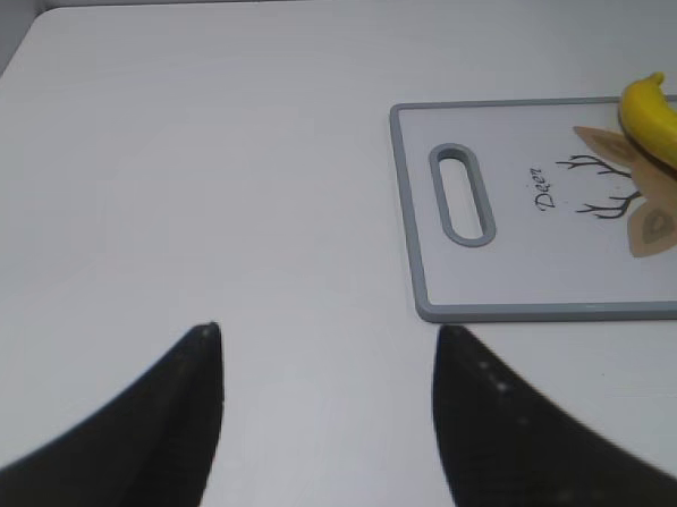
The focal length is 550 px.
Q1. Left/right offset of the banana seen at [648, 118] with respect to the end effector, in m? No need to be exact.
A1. right 0.26 m

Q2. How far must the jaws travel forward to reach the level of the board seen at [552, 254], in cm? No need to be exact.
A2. 27 cm

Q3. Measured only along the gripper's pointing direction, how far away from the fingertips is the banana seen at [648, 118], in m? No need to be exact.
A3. 0.36 m

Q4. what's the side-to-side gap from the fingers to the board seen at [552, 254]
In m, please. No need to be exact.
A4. right 0.17 m

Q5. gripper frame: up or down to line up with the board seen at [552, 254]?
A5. down

